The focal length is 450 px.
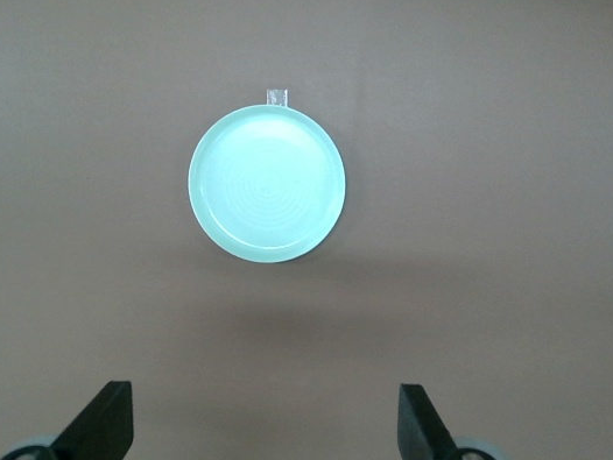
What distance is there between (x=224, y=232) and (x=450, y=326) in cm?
30.2

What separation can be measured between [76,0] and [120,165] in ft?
0.658

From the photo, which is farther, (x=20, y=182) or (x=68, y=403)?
(x=68, y=403)

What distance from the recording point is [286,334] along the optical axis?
57.4 centimetres

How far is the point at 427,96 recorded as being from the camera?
522mm

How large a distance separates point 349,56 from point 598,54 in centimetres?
27.8

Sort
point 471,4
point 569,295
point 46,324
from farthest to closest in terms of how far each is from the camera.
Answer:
1. point 46,324
2. point 569,295
3. point 471,4

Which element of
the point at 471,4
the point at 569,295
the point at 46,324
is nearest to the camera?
the point at 471,4

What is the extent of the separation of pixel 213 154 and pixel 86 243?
0.202m

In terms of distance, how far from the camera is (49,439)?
0.613 m

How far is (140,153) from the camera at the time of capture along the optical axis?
0.546m

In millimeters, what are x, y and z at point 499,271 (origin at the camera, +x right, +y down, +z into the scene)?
(232, 51, 550)

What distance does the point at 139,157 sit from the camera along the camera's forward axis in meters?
0.547

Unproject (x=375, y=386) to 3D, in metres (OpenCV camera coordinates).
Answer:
(0.088, 0.199, 0.579)

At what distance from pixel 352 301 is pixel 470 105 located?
27.0 cm

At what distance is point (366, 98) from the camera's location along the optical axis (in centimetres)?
52.5

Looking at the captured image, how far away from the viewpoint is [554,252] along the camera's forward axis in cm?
54.3

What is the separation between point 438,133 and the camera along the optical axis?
52.8cm

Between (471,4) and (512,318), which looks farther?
(512,318)

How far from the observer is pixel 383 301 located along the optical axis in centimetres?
56.2

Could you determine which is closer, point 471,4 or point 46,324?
point 471,4

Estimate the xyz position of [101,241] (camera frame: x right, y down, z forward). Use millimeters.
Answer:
(-260, 15, 565)

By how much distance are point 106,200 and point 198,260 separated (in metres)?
0.137
